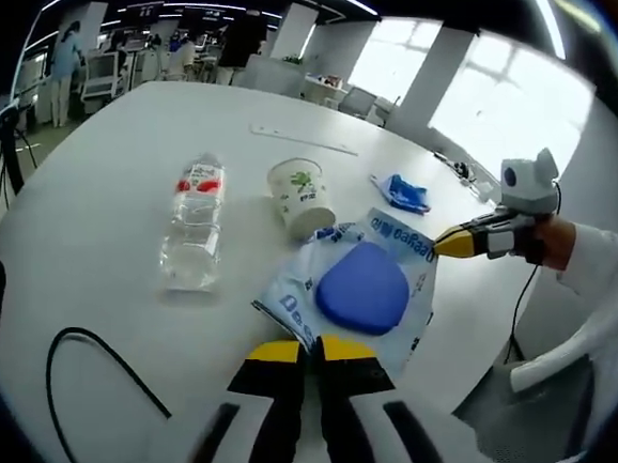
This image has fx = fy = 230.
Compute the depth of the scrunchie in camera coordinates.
not found
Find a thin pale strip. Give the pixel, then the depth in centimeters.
(306,139), 53.0 centimetres
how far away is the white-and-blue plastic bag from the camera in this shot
about 14.3 centimetres
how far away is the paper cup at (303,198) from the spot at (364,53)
about 485.0 centimetres
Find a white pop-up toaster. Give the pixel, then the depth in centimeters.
not in frame
